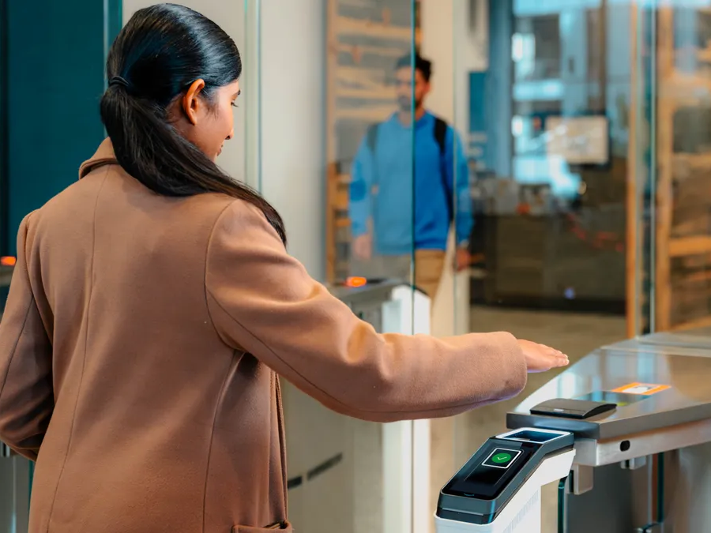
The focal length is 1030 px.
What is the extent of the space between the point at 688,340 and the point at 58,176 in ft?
6.42

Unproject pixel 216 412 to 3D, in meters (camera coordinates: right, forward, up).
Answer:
(-0.15, 1.11, -0.16)

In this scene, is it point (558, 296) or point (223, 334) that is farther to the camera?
point (558, 296)

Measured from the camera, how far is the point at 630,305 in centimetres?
420

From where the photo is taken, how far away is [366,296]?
282 cm

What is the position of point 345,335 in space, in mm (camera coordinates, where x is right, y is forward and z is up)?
(-10, 1063, -72)

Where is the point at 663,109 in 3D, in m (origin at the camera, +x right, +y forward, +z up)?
(0.74, 2.47, 0.38)

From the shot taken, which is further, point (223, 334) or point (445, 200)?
point (445, 200)

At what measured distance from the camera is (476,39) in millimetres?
4503

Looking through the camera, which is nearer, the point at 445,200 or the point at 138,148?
the point at 138,148

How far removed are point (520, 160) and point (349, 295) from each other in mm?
1750

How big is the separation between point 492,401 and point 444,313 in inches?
106

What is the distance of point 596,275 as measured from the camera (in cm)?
413

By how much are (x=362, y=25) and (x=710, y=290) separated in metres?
1.17

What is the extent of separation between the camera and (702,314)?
2531mm

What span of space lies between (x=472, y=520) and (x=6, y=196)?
2557mm

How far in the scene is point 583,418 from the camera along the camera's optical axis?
54.1 inches

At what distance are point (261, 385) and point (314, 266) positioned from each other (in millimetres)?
1706

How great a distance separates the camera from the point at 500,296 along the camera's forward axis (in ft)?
14.4

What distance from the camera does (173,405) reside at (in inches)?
43.1

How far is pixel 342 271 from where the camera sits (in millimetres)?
2877

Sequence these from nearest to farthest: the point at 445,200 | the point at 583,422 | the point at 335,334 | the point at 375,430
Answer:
the point at 335,334 → the point at 583,422 → the point at 375,430 → the point at 445,200

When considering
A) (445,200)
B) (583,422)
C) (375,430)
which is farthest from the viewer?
(445,200)
